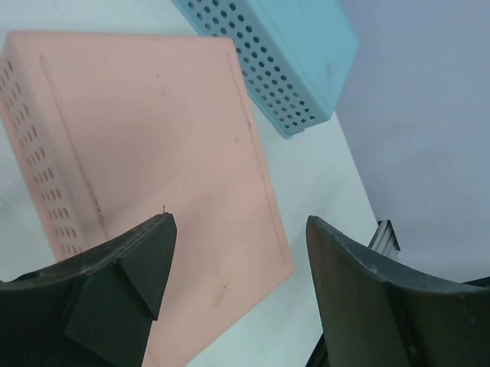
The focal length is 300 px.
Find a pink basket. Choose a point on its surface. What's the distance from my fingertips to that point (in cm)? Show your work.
Where the fingertips would meet: pixel (240, 219), depth ≈ 15.0 cm
Pink basket: pixel (128, 126), depth ≈ 21.8 cm
Ahead = object depth − fingertip depth = 21.8 − 15.0 = 6.8 cm
Right of the fingertips ≈ -8.4 cm
Down from the fingertips ≈ -6.0 cm
Total distance = √(ahead² + right² + down²) = √(6.8² + (-8.4)² + (-6.0)²) = 12.4 cm
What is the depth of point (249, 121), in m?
0.299
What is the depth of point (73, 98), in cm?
19.4
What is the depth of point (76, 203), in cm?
18.9
